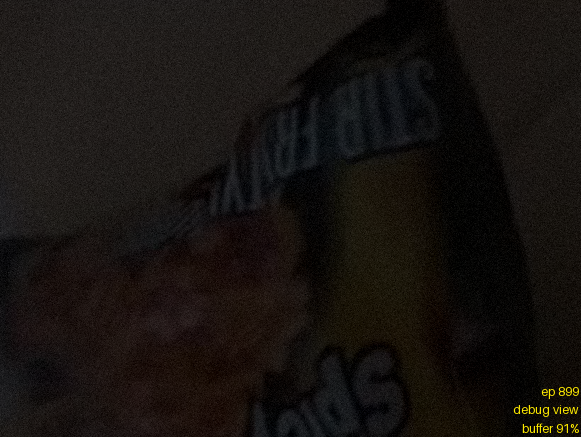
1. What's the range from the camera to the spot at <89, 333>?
Approximately 5.4in
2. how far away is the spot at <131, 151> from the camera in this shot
Approximately 7.1in
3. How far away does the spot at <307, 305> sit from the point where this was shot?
Approximately 4.4in
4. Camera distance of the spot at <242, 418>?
Approximately 4.6in
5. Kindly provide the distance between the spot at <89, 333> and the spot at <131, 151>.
Approximately 2.0in
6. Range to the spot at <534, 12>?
Approximately 5.2in
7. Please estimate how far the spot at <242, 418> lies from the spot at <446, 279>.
Approximately 1.3in
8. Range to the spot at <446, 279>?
Approximately 4.1in
